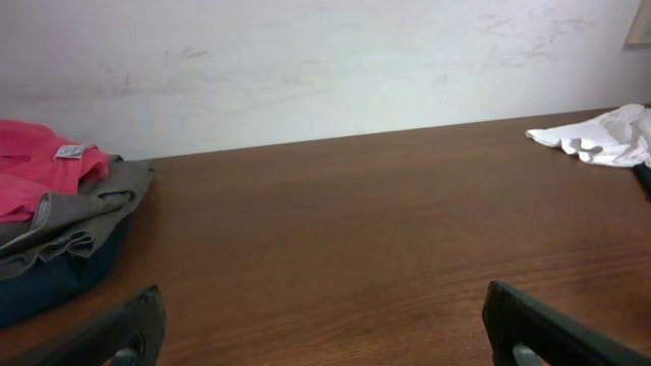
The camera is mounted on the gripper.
Q: Does the red garment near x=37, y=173 lie on the left-hand or right-hand side of the gripper?
A: left
Q: How far away along the pointing direction is the red garment from the gripper fingertips?
A: 225 mm
